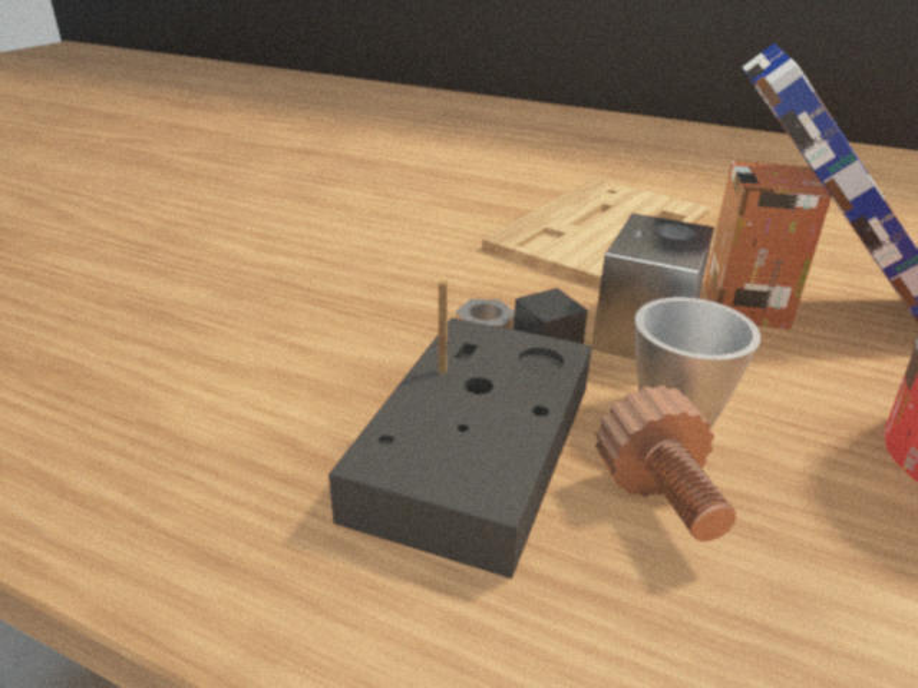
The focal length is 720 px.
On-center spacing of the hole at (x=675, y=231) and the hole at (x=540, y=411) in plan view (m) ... 0.16 m
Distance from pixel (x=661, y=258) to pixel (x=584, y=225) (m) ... 0.18 m
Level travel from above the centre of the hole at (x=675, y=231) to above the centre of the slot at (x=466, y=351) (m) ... 0.15 m
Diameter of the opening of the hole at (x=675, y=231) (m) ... 0.02 m
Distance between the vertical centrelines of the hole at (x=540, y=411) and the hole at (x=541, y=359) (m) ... 0.04 m
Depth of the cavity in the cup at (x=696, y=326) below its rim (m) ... 0.05 m
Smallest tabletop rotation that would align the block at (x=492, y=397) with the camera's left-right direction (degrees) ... 69°
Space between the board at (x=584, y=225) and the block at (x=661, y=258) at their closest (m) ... 0.01 m
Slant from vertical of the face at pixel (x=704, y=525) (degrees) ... 1°
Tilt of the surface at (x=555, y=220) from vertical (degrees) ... 90°
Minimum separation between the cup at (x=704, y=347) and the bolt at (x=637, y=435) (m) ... 0.01 m
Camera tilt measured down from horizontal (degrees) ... 32°
